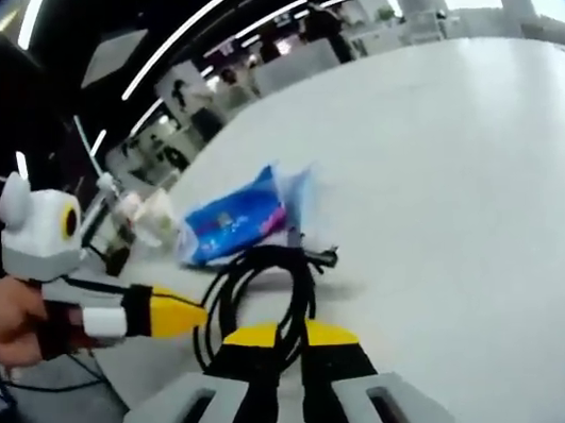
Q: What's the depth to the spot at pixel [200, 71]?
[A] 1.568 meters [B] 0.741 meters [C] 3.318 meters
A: C
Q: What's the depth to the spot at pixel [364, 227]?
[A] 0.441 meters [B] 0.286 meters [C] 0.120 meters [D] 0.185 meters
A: D
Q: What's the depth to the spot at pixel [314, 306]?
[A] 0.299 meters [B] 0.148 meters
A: B
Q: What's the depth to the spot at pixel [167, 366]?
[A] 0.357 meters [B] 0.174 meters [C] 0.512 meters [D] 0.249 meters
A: B
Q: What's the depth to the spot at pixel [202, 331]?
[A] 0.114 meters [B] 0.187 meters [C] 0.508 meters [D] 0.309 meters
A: B
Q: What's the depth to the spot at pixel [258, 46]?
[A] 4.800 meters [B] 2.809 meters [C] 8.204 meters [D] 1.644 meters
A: B
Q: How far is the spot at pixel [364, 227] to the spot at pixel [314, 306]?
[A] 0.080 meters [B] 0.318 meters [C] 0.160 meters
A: A
